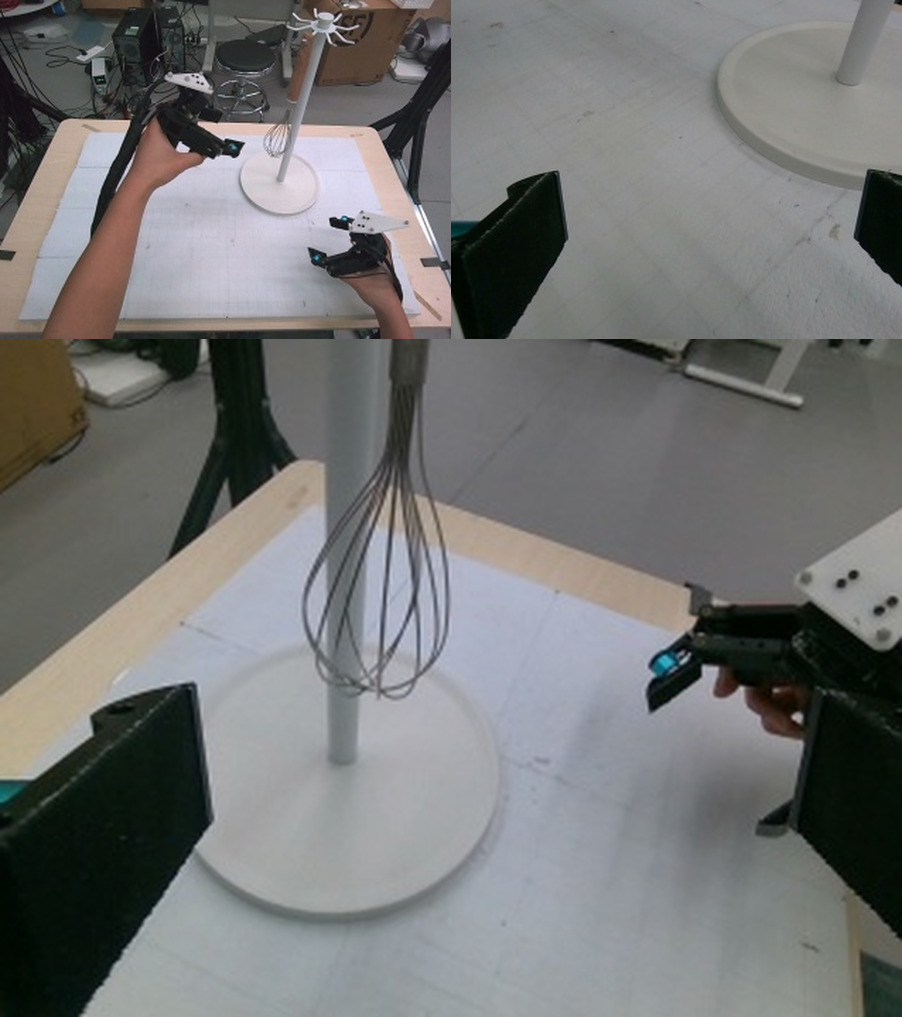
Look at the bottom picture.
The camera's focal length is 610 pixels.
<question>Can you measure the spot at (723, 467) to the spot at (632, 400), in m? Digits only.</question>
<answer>0.49</answer>
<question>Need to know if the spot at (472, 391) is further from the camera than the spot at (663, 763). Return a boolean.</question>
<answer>True</answer>
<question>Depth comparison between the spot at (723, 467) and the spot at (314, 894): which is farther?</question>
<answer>spot at (723, 467)</answer>
